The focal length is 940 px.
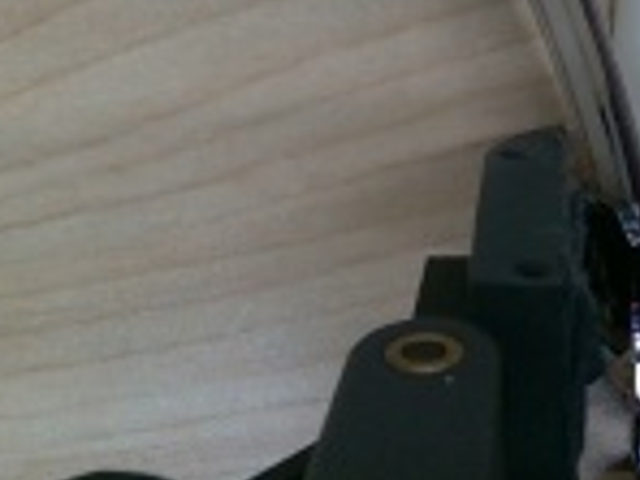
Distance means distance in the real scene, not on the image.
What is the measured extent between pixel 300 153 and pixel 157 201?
1.8 centimetres

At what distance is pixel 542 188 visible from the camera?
8.3 cm

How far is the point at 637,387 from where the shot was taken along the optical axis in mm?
93

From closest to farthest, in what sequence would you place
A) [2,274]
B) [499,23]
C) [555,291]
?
[555,291], [499,23], [2,274]

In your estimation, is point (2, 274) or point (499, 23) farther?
point (2, 274)

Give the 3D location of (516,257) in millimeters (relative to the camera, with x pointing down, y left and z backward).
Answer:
(1, -16, -75)

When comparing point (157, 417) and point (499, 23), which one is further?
point (157, 417)

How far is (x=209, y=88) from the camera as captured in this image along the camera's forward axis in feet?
0.369

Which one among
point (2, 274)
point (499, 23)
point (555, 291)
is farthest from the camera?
point (2, 274)

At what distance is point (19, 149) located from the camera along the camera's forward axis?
11.9cm

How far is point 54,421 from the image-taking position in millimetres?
130

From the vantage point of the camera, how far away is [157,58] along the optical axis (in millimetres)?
112

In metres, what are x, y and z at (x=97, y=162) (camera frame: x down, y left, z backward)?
(-0.009, 0.025, -0.118)

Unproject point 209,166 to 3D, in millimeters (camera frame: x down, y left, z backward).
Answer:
(-9, 12, -115)

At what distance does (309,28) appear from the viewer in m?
0.108

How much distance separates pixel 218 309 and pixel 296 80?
0.100ft

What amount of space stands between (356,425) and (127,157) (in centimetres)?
6.0

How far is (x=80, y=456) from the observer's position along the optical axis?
13.1cm

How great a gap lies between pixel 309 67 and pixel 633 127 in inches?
1.57

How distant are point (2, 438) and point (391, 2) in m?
0.075

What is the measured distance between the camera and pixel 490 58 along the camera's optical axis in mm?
105

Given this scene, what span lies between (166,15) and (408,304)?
0.144 feet
